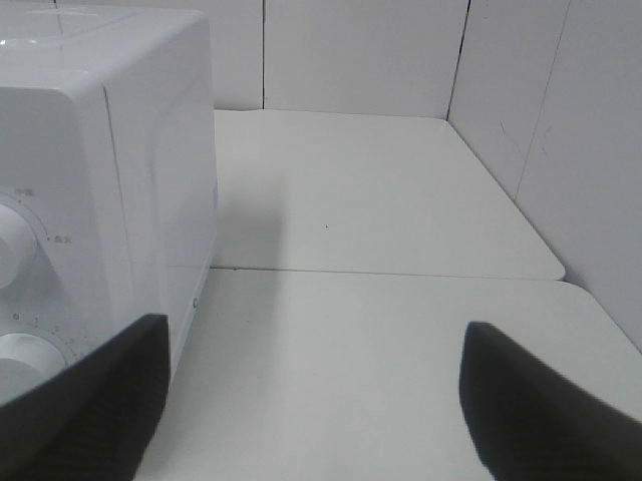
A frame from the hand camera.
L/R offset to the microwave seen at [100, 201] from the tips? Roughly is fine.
Probably 96mm left.
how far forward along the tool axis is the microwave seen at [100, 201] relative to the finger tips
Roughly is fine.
Still 115mm.
